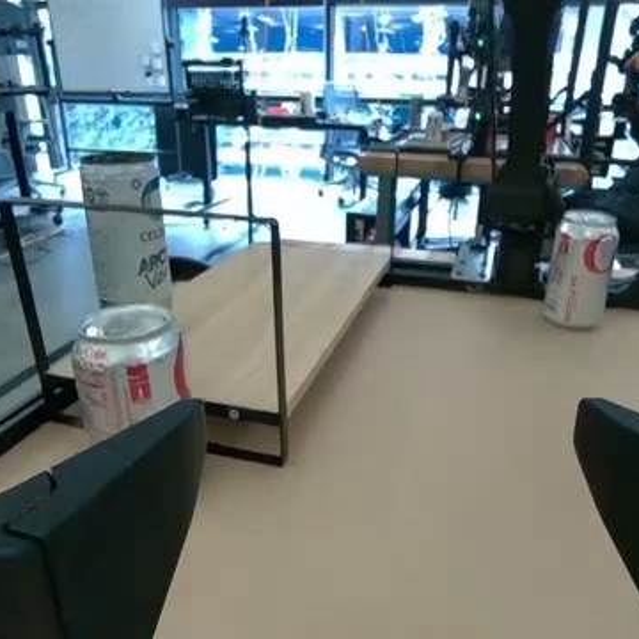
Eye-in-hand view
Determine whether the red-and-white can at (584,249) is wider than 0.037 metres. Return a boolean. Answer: True
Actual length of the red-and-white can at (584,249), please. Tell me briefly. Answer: around 0.131 metres
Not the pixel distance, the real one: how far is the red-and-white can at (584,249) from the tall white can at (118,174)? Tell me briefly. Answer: About 0.485 metres.
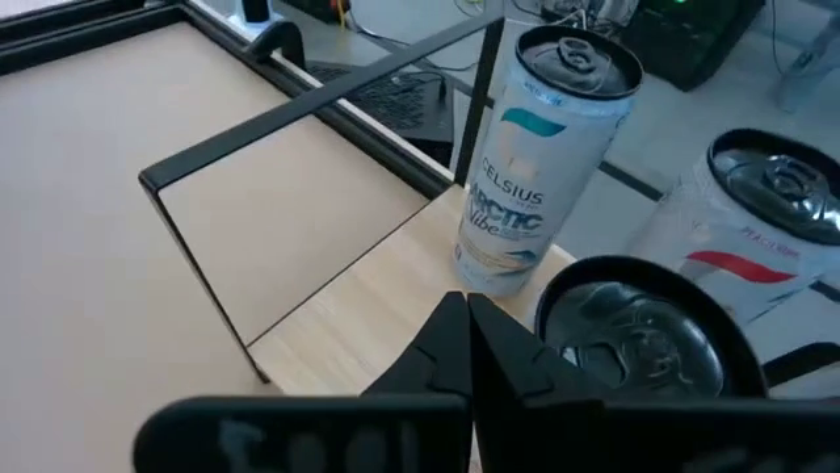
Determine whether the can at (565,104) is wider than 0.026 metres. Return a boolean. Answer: True
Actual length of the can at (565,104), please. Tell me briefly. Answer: around 0.151 metres
